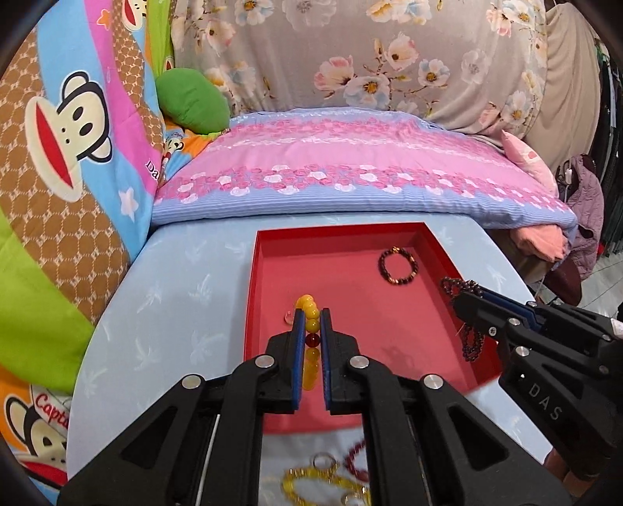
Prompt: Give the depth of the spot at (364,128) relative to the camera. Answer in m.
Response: 0.79 m

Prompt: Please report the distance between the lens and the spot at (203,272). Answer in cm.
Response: 32 cm

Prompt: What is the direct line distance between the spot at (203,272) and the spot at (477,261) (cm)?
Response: 43 cm

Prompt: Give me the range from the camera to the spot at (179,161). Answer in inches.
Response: 21 in

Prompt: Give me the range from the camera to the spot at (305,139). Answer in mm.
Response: 652 mm

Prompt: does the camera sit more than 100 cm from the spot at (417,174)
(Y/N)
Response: N

